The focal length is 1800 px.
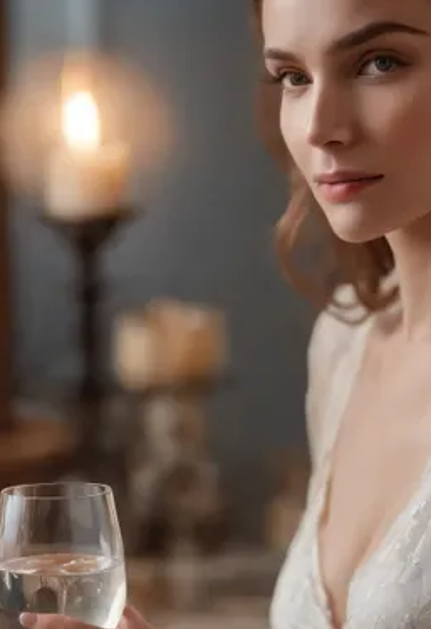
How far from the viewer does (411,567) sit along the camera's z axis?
1544 millimetres

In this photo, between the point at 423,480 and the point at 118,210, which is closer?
the point at 423,480

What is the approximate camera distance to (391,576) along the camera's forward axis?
1.56m

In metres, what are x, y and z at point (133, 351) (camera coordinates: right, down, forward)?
(-0.16, 0.07, 3.47)

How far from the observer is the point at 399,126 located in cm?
155

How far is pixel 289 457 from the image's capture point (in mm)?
4019

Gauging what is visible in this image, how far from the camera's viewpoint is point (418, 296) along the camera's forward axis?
178cm

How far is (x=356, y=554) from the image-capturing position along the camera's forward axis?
169cm

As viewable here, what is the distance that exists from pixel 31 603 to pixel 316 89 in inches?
20.6

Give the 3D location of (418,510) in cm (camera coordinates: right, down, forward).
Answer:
(18, 17, 156)

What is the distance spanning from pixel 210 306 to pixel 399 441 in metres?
2.46

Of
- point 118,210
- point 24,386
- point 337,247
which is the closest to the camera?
point 337,247

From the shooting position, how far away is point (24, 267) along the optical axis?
434cm

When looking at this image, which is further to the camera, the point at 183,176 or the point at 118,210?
the point at 183,176

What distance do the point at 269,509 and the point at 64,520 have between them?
2.74m

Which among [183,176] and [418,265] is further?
[183,176]

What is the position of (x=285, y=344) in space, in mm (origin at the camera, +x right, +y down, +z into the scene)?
(162, 69, 4136)

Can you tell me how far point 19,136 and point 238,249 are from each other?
0.87m

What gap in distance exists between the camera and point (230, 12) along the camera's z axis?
13.6 feet

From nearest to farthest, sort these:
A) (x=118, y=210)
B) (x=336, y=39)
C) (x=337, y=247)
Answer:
(x=336, y=39), (x=337, y=247), (x=118, y=210)

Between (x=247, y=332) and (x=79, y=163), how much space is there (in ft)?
4.19

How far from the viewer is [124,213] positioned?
3.01 m

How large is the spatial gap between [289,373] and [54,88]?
83 cm
